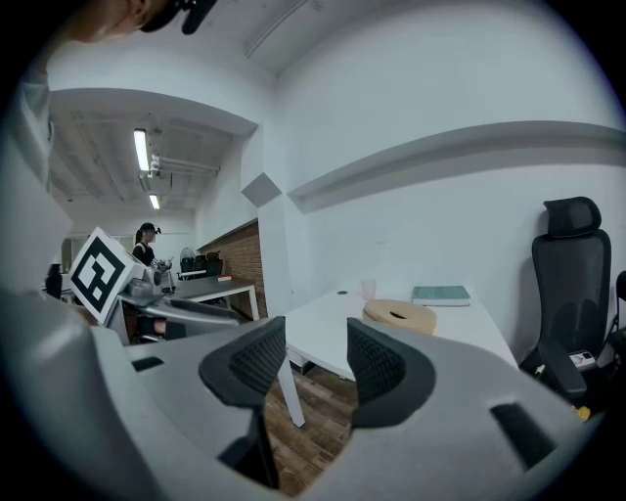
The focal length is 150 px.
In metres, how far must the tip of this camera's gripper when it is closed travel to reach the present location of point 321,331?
0.45

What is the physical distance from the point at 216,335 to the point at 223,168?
327.1cm

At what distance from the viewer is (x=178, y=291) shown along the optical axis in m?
1.19

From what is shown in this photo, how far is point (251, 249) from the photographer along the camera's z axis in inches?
73.34

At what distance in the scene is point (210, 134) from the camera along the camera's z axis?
1934 mm

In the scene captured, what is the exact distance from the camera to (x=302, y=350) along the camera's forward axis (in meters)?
0.38

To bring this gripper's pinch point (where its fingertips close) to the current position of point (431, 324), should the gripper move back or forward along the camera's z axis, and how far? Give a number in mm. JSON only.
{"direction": "forward", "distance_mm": 169}

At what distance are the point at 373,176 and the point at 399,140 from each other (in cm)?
26.6

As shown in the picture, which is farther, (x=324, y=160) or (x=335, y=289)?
(x=335, y=289)

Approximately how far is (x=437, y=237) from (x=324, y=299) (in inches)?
26.47

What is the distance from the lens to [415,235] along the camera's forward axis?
0.67m

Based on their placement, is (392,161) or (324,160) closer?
(392,161)

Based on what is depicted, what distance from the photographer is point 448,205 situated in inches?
21.52

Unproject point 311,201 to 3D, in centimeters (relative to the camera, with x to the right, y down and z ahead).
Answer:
(-1.7, -34.7, 111.1)

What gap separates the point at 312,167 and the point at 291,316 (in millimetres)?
868

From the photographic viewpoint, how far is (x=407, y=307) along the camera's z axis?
37.3 centimetres

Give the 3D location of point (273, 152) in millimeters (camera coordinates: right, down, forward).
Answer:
(-312, -727, 1011)

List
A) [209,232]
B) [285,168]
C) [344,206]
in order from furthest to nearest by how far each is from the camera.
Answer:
[209,232] > [285,168] > [344,206]

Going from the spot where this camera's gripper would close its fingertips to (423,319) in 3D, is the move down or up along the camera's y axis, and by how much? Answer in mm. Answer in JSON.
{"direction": "down", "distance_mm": 129}

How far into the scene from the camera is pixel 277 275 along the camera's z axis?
1147mm

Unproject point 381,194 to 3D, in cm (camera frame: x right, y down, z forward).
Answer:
(38.4, -29.1, 76.3)

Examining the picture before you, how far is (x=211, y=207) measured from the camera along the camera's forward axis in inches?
115.97

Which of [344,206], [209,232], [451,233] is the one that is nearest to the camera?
[451,233]

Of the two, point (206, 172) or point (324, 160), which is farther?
point (206, 172)

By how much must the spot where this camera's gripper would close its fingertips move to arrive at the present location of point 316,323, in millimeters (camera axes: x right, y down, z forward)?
(18, 251, 433)

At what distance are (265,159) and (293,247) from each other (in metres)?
0.69

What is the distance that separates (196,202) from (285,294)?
20.100 ft
